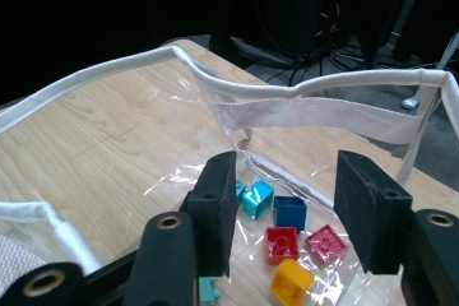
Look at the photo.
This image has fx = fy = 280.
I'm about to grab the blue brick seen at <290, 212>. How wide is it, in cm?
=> around 3.3 centimetres
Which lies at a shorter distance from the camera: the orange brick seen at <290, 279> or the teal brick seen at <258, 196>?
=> the orange brick
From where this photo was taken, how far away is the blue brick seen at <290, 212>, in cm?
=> around 29.4 centimetres
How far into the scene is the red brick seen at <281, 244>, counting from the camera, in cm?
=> around 28.4 centimetres
